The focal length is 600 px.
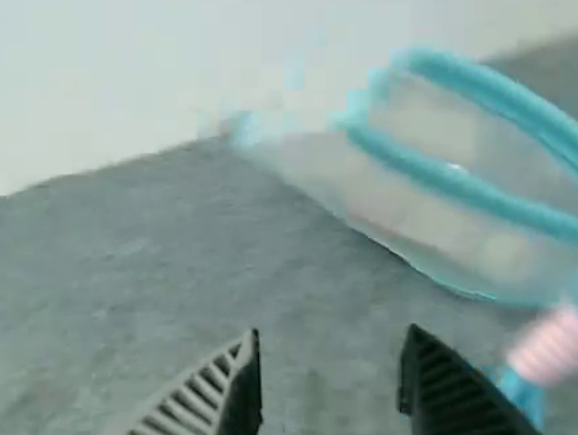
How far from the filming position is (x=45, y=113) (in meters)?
0.43

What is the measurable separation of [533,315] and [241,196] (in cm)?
19.4

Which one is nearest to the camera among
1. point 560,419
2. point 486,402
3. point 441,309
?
point 486,402

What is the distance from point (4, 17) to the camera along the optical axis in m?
0.39

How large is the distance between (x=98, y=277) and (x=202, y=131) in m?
0.15

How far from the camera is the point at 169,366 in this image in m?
0.30

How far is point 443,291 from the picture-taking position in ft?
0.95

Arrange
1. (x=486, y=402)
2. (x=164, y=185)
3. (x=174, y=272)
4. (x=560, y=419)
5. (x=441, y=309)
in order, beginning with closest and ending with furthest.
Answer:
(x=486, y=402), (x=560, y=419), (x=441, y=309), (x=174, y=272), (x=164, y=185)

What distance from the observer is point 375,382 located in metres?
0.26

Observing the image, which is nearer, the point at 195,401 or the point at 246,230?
the point at 195,401

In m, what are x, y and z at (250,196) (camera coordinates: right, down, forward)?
(-0.024, -0.013, 0.384)

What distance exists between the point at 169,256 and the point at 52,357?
0.268 ft

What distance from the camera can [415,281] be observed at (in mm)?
298

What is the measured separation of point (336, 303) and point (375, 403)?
60mm

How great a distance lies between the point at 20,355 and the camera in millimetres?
324

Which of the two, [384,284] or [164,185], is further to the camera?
[164,185]

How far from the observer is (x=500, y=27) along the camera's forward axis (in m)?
0.46

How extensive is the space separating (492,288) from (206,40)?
0.26 m

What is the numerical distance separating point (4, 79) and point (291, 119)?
0.19 metres

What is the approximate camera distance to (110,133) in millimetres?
448

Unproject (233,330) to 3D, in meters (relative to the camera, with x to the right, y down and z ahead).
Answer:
(-0.028, 0.057, 0.303)

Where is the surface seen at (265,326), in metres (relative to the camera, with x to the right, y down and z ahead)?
(-0.012, 0.055, 0.300)

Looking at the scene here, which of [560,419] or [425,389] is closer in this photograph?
[425,389]
